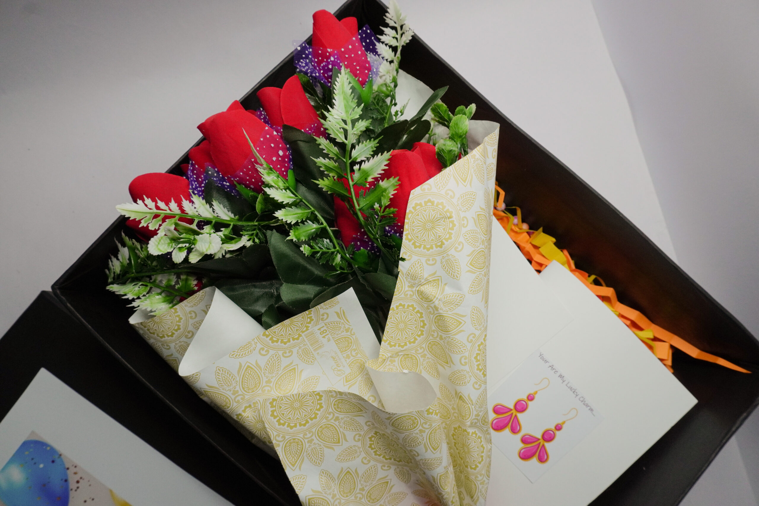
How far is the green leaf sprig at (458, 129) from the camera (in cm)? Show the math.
Opposite edges: (461, 114), (459, 147)
True span ≈ 2.5 cm
Span in the image = sqrt((461 - 459)^2 + (147 - 114)^2) = 33 px
Focal length ≈ 510 px
Depth = focal length * true span / span in the image = 510 * 2.5 / 33 = 38.6 cm
